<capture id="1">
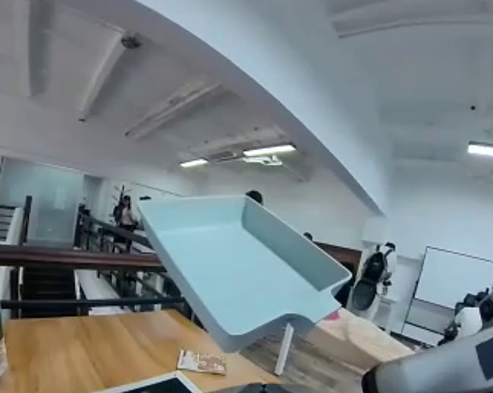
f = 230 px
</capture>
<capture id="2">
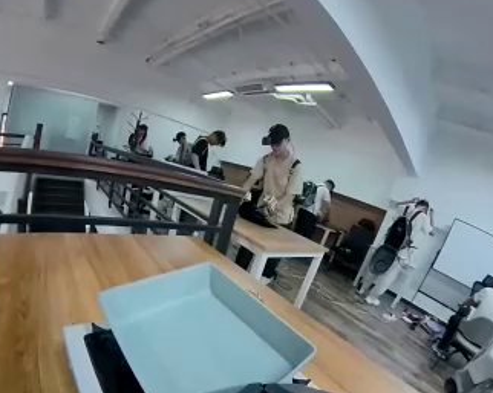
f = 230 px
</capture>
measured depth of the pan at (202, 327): 24 cm
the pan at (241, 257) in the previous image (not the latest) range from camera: 27 cm
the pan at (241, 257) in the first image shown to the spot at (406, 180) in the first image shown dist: 445 cm
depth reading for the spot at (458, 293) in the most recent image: 255 cm
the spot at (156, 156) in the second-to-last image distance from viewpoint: 627 cm
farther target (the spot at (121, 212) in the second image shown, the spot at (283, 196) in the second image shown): The spot at (121, 212) in the second image shown
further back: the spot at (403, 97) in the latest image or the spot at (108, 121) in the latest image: The spot at (108, 121) in the latest image
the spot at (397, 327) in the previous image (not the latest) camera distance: 295 cm
